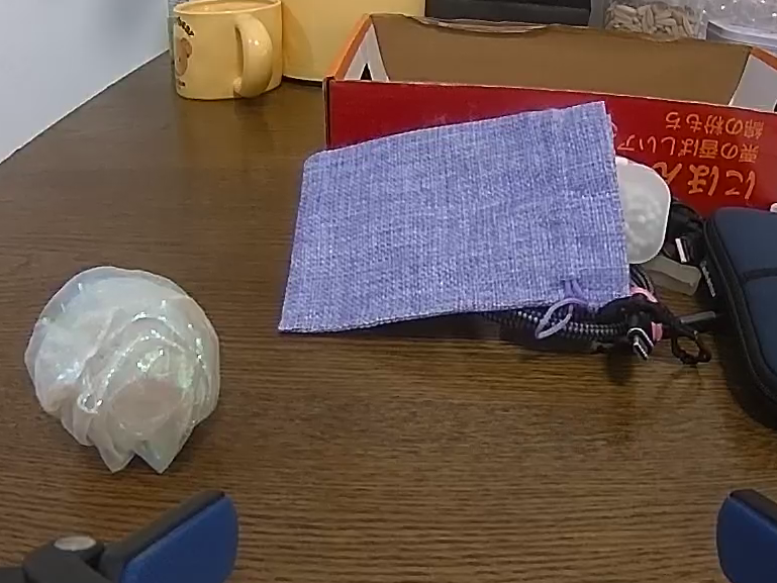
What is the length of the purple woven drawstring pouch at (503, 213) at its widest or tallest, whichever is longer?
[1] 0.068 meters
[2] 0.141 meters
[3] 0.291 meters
[2]
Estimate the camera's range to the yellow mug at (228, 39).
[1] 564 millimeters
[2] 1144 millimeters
[1]
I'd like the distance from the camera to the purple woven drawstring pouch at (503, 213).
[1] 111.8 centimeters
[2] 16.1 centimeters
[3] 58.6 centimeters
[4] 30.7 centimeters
[4]
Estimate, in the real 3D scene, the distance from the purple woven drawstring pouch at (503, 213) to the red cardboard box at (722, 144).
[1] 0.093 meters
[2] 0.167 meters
[2]
